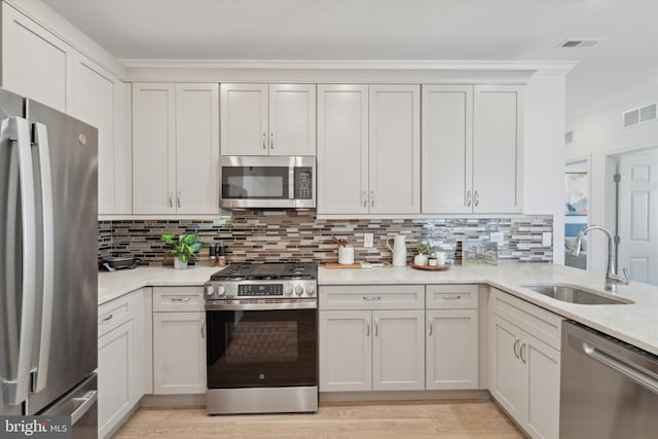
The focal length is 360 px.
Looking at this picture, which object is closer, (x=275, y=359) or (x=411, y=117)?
(x=275, y=359)

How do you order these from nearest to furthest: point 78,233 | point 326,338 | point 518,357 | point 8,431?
point 8,431, point 78,233, point 518,357, point 326,338

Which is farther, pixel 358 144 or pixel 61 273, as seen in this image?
pixel 358 144

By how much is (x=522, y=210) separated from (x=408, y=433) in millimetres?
1914

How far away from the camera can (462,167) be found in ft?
9.43

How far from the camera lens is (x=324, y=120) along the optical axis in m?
2.84

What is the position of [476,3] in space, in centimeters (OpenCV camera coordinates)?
(84, -124, 208)

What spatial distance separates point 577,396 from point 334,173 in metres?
2.00

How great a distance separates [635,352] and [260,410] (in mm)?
2085

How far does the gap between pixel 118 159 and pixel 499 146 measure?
9.65 ft

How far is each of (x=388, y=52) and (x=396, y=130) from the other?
57 cm

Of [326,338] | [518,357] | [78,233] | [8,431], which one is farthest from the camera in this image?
[326,338]

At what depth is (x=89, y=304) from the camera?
1.51 m

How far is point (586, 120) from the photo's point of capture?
4469 mm

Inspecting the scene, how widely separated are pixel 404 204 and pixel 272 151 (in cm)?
111

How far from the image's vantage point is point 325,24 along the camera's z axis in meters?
2.29

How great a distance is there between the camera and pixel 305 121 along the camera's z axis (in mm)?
2834

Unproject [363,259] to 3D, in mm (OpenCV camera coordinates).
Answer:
(301, 350, 3172)

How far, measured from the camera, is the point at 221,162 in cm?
278

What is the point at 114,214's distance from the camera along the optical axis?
2662mm

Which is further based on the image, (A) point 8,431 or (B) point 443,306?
(B) point 443,306

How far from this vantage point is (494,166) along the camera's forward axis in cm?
289

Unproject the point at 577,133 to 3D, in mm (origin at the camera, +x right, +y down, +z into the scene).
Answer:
(3174, -1104, 4641)
